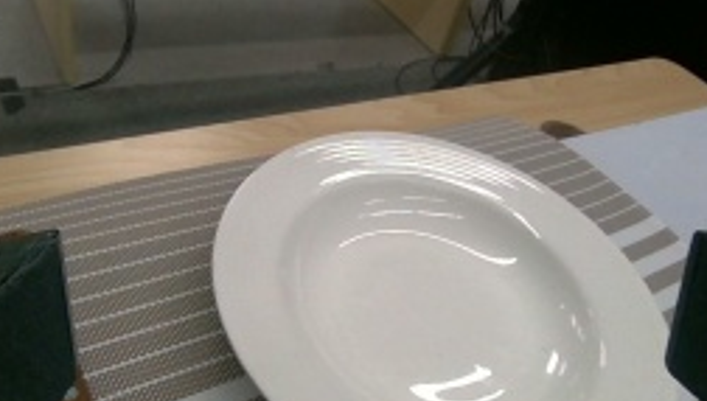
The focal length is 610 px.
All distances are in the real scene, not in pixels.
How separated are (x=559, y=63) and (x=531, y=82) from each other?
1059mm

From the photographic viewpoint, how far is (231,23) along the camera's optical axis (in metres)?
1.94

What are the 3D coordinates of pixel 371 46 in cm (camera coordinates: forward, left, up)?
(204.1, -5.4, 50.2)

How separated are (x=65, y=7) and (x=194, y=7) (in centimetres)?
59.5

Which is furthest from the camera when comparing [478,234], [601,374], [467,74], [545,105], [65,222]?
[467,74]

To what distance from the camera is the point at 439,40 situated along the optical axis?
6.772 feet

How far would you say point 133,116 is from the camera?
1.50 meters

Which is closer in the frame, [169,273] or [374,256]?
[169,273]

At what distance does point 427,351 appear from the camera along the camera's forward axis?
283mm

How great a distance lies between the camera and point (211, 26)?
1895 mm

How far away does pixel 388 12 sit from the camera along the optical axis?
88.36 inches

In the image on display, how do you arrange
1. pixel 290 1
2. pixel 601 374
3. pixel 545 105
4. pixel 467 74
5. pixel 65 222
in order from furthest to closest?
1. pixel 290 1
2. pixel 467 74
3. pixel 545 105
4. pixel 65 222
5. pixel 601 374

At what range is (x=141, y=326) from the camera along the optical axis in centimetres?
26.2

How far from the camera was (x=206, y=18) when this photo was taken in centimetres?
192.5

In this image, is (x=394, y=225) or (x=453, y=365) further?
(x=394, y=225)

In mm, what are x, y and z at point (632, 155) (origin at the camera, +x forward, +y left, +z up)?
(478, -209, 33)

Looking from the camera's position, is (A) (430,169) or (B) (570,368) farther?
(A) (430,169)

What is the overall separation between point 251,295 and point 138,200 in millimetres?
118

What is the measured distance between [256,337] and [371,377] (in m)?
0.06

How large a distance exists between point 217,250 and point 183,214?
0.246 feet

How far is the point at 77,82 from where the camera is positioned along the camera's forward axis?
1536 mm

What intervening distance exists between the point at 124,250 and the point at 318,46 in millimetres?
1746

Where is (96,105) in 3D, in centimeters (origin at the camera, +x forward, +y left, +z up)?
(150.4, 64.8, 24.0)
